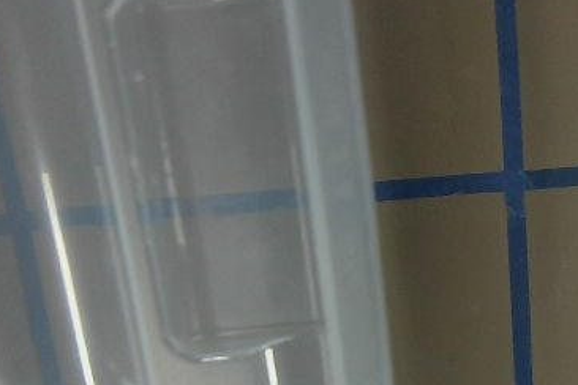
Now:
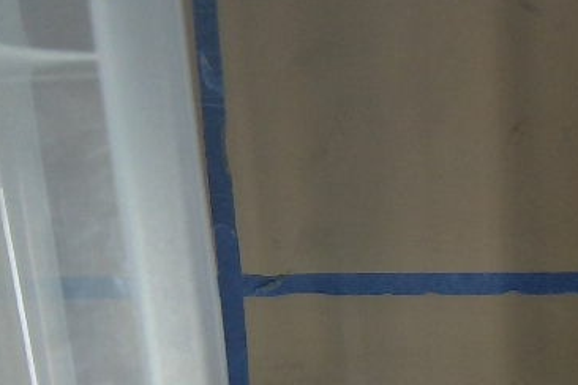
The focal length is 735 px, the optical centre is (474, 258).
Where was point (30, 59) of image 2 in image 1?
out of view
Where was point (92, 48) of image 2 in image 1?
out of view
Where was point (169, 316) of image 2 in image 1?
out of view
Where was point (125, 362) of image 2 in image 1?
out of view
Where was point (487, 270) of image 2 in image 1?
[253, 186]
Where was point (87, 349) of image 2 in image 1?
out of view
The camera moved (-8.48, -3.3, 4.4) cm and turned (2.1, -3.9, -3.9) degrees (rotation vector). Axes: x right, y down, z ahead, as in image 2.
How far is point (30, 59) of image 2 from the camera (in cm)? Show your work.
Match in image 1: out of view, so can't triangulate
Depth ≈ 29.7 cm
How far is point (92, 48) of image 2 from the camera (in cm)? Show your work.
Match in image 1: out of view, so can't triangulate
Depth ≈ 29.6 cm
